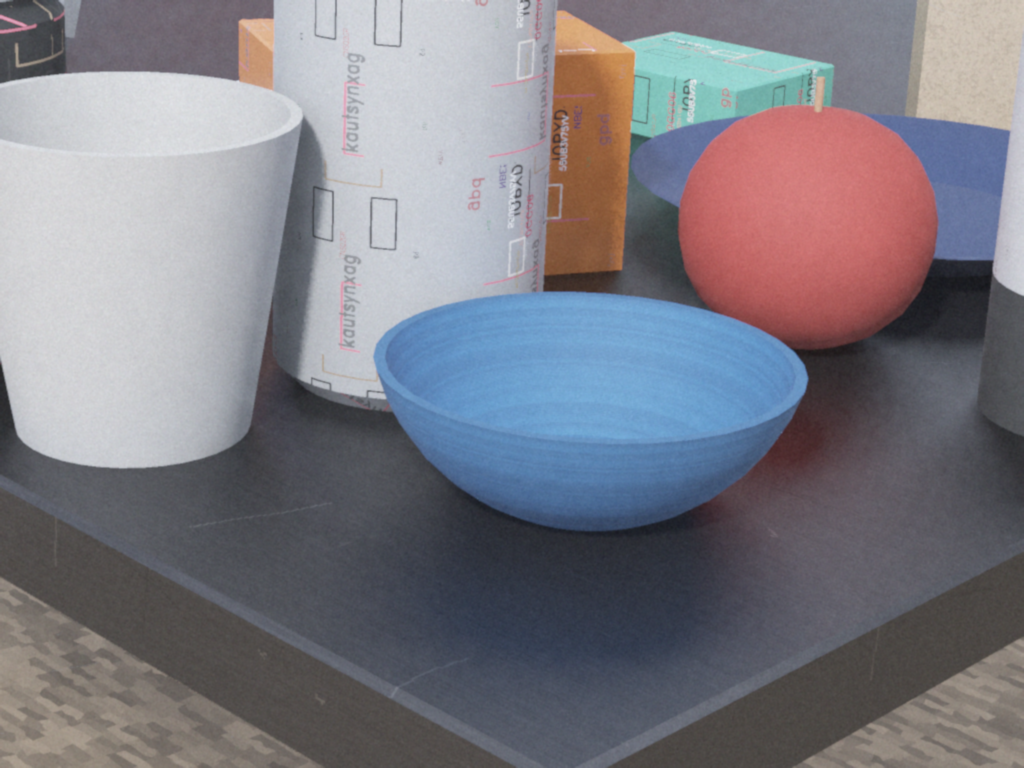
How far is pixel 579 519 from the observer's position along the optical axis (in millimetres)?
530

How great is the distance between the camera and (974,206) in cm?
82.5

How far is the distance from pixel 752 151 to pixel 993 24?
0.28 meters

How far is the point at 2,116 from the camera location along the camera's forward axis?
1.929 ft

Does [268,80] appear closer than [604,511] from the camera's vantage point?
No

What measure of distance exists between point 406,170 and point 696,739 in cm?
19.0

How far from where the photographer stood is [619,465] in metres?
0.51

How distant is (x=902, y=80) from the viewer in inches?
40.96

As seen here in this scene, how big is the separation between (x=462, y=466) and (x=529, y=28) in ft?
0.43

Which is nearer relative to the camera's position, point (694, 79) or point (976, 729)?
point (694, 79)

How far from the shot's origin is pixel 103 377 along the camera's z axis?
21.93 inches

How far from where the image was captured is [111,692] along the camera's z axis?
6.076 ft

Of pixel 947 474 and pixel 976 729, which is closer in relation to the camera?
pixel 947 474

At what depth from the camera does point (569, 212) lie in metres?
0.73

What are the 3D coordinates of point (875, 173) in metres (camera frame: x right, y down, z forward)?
(0.106, -0.062, 0.642)

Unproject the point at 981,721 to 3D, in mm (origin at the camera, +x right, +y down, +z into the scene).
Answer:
(400, 287, 1870)

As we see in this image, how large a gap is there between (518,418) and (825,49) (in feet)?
1.83
